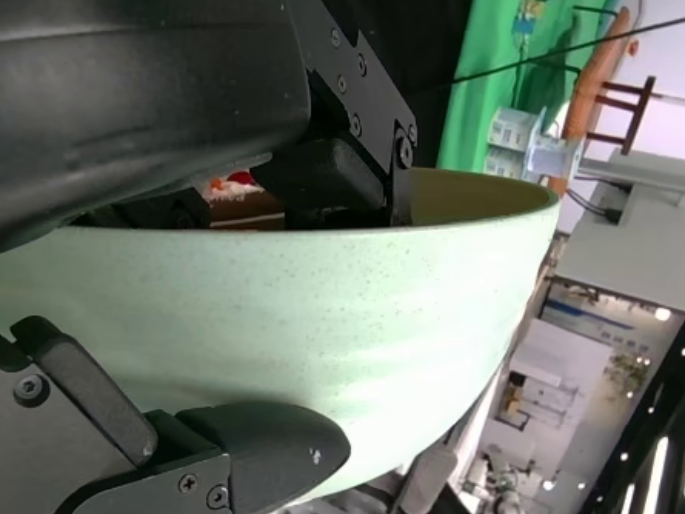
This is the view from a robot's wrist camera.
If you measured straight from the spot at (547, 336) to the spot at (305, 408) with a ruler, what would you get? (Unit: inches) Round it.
264 in
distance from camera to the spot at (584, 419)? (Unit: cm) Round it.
623 cm
